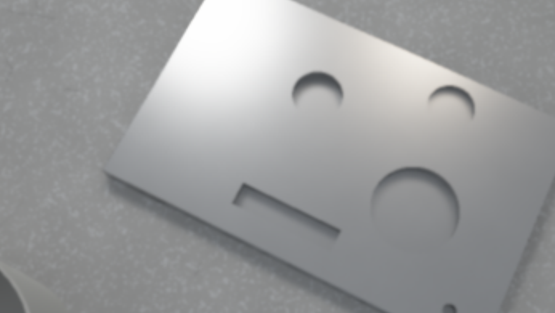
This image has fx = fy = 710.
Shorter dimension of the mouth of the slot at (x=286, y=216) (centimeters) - 1.1 cm
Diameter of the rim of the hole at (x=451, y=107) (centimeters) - 2.3 cm
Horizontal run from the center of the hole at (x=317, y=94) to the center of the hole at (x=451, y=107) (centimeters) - 6.5 cm
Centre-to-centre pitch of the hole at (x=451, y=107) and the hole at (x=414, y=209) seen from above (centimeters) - 5.5 cm
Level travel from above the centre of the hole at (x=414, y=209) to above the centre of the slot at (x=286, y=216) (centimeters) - 6.0 cm
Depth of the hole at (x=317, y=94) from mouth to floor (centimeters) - 0.7 cm
